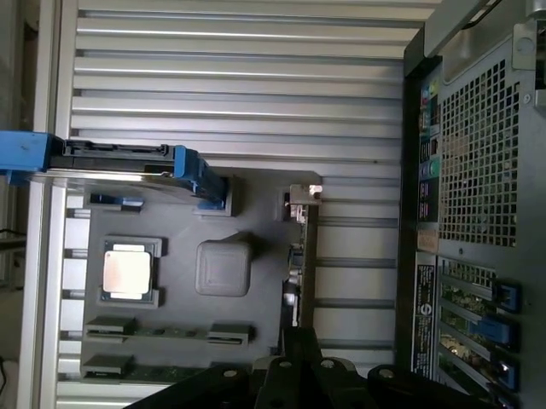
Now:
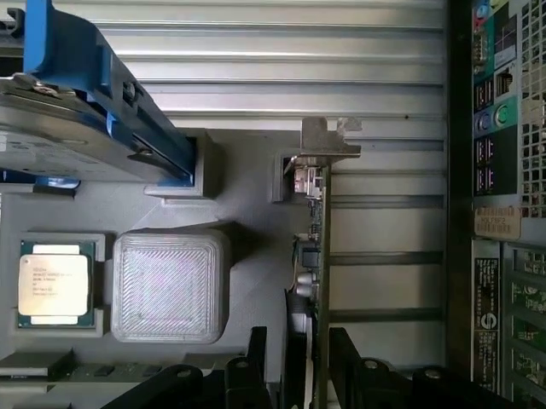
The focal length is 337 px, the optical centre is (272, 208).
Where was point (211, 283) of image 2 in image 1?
[242, 267]
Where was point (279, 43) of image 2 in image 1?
[285, 107]
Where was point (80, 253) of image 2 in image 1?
[144, 251]
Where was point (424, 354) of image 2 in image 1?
[380, 333]
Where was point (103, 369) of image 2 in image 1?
[157, 330]
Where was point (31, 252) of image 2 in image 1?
[112, 249]
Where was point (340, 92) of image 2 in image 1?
[328, 143]
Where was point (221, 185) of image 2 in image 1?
[241, 207]
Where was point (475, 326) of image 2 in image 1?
[416, 313]
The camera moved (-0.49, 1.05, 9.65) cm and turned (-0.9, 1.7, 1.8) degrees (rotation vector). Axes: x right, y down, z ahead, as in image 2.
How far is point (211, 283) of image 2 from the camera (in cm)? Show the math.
Match in image 1: (242, 267)
Lens distortion: small
Without the rotation = (242, 267) rotated by (0.9, -1.7, -1.8) degrees = (234, 263)
Parallax in x = 234 − 211 = 23 px
Pixels from centre = 234 − 272 = -38 px
Depth = (focal length × move right − pixels from centre × move ahead) / parallax = (337 × (-0.49) − (-38) × 9.65) / 23 = (-165.13 − (-366.7)) / 23 = 201.57 / 23 = 8.8 cm
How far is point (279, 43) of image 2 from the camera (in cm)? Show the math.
Match in image 1: (285, 107)
Lens distortion: small
Without the rotation = (285, 107) rotated by (0.9, -1.7, -1.8) degrees = (272, 101)
Parallax in y = 101 − 43 = 58 px
Pixels from centre = 101 − 208 = -107 px
Depth = (focal length × move down − pixels from centre × move ahead) / parallax = (337 × 1.05 − (-107) × 9.65) / 58 = (353.85 − (-1032.55)) / 58 = 1386.4 / 58 = 23.9 cm
